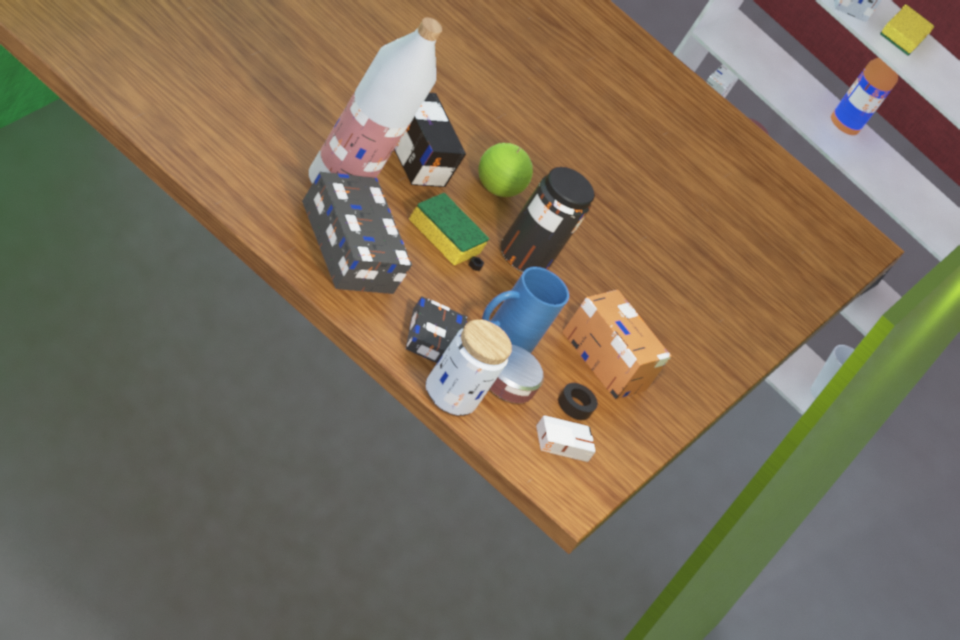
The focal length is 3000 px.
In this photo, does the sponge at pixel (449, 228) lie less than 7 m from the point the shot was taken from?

Yes.

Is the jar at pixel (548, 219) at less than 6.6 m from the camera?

Yes.

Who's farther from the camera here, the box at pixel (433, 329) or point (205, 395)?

Point (205, 395).

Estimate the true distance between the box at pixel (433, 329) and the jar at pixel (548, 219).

Approx. 0.27 m.

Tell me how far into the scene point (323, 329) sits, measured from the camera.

Approx. 4.08 m.

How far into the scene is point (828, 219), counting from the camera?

Approx. 4.79 m.

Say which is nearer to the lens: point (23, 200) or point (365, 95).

Point (365, 95).

